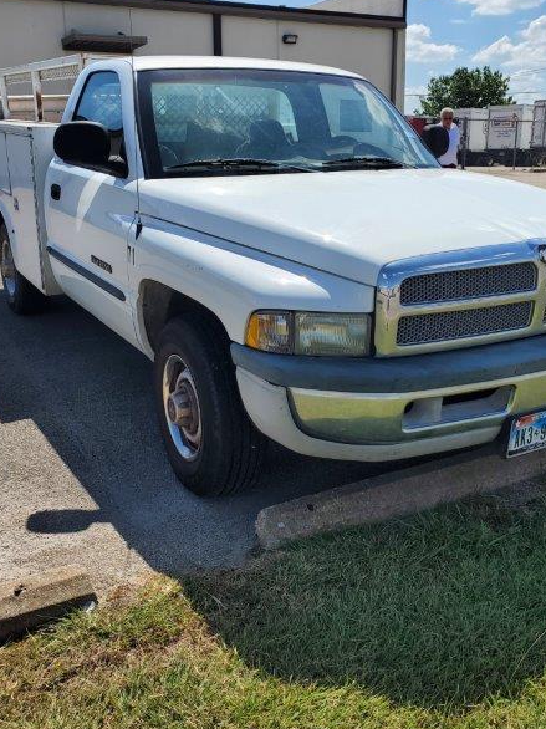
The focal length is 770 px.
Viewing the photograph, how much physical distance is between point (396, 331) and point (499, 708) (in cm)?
126

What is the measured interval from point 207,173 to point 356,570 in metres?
2.03

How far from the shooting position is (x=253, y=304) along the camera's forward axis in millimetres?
2861

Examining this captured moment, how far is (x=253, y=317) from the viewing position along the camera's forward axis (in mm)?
2876

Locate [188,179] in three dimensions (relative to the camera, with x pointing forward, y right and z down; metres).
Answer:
(3.73, -0.41, -0.89)

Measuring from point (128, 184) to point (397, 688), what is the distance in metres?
2.68

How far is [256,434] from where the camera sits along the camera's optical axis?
3337 millimetres

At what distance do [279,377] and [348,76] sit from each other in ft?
9.34

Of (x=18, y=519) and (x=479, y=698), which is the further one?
(x=18, y=519)

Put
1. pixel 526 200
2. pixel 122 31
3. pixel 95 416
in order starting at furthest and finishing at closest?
pixel 122 31 > pixel 95 416 > pixel 526 200

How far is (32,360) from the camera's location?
571 cm

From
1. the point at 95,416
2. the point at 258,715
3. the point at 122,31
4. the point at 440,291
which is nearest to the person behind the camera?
the point at 258,715

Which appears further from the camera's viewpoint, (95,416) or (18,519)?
(95,416)

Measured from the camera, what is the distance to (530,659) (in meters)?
2.51

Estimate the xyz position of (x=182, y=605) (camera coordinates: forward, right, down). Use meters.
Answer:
(2.81, -0.32, 0.86)

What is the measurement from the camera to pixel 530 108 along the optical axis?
113 feet

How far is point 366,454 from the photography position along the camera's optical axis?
2.94 m

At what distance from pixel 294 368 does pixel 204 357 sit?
62 cm

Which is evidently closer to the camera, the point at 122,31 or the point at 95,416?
the point at 95,416

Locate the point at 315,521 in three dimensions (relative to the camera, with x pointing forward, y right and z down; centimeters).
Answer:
(321, 18, 65)

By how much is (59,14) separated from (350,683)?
68.5ft

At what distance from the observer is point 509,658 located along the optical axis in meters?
2.51

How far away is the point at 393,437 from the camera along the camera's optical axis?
287 centimetres
